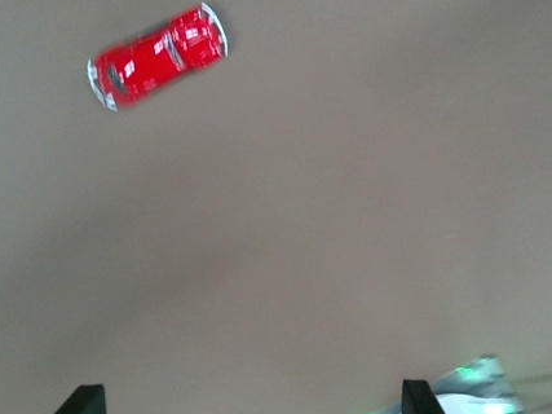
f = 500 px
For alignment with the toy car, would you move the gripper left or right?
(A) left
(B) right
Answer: A
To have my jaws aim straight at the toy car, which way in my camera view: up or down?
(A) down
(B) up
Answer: B
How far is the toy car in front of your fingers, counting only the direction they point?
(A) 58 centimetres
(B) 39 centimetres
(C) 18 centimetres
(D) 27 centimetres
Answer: D
